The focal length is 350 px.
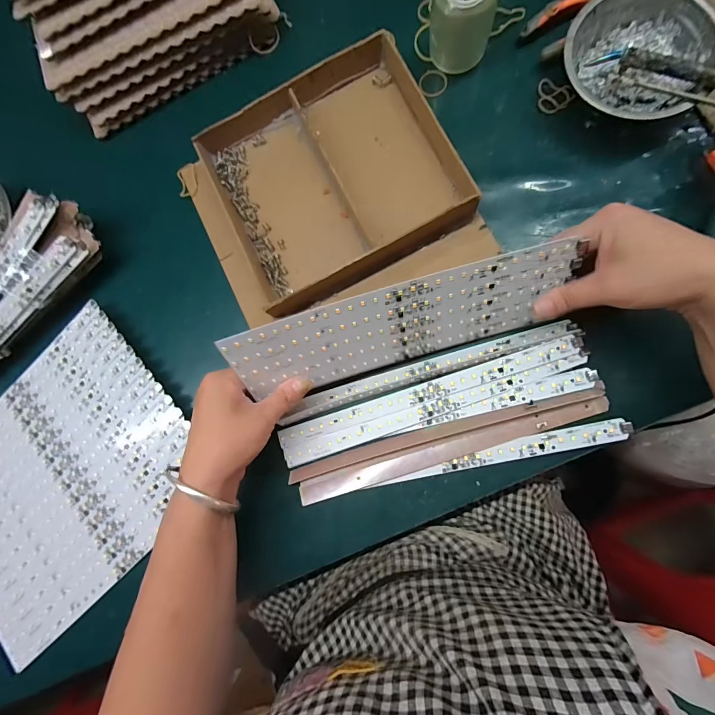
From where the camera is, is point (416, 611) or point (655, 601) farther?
point (655, 601)

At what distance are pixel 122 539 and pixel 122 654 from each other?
113 millimetres

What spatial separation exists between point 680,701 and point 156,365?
44.4 cm

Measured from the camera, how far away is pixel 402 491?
32.6 centimetres

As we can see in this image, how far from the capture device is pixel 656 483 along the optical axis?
834mm

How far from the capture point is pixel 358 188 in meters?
0.364

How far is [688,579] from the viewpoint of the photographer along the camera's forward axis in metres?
0.638

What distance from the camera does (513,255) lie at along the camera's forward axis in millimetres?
267

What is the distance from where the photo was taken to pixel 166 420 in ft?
1.144

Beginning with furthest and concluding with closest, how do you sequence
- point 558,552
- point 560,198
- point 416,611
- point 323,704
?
point 558,552 > point 560,198 > point 416,611 > point 323,704

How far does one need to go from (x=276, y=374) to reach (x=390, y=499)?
0.156 metres

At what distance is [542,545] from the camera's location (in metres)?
0.402

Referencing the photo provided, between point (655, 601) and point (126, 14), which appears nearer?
point (126, 14)

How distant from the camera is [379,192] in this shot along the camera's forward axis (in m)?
0.363

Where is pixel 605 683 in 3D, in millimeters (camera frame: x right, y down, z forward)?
(124, 163, 179)

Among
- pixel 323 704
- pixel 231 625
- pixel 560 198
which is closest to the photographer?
pixel 323 704

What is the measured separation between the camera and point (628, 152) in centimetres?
33.7

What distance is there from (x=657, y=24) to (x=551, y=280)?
0.884ft

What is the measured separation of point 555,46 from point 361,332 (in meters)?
0.335

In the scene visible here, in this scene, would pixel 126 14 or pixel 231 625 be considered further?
pixel 126 14

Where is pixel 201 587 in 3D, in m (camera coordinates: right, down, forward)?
(-0.119, 0.175, 0.269)

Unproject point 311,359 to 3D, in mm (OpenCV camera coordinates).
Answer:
(-39, 2, 300)

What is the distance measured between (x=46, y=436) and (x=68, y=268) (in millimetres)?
177
